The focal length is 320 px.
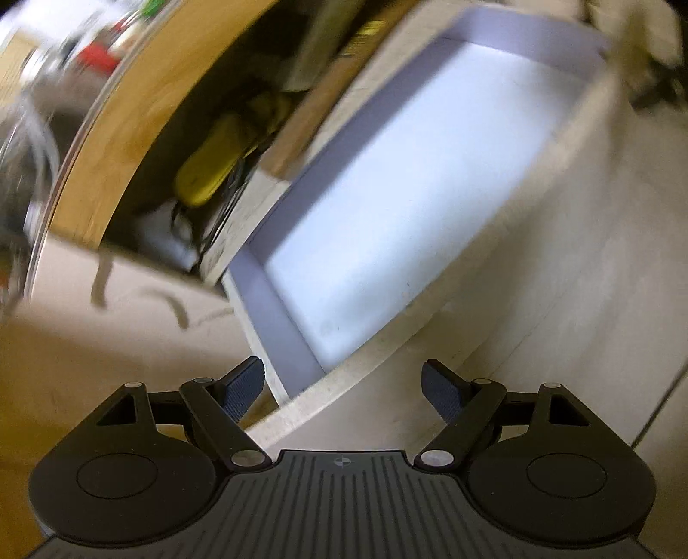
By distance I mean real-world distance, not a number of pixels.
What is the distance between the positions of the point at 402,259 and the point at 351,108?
0.472 feet

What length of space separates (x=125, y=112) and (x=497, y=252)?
0.24 meters

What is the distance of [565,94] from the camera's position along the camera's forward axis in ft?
0.70

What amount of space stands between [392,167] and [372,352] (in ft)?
0.73

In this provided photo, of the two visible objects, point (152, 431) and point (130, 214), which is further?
point (130, 214)

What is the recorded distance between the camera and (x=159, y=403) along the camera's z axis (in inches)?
3.31

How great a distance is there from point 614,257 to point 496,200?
0.16m

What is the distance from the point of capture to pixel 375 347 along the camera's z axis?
16.2 centimetres

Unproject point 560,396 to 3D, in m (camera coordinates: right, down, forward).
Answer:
(0.067, 0.033, 0.079)

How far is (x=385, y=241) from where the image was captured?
0.29m

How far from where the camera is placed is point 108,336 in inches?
10.34

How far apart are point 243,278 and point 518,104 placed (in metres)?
0.33

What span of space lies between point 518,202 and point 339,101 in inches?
7.50

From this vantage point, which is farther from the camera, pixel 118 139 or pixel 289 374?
pixel 289 374

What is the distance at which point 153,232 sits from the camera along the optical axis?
279mm

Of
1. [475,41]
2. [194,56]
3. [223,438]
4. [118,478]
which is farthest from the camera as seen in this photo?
[475,41]

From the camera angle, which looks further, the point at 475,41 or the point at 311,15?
the point at 475,41

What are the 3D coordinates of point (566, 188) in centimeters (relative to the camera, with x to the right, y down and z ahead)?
(12.9, -5.9, 14.6)

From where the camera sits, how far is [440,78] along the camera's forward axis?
0.31 meters

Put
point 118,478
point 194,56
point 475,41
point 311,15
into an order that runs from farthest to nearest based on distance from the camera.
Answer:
point 475,41 → point 311,15 → point 194,56 → point 118,478

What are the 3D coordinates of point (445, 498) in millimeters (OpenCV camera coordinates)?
(19, 39, 48)

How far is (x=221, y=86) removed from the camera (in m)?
0.28

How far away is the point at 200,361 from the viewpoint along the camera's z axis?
0.35 metres
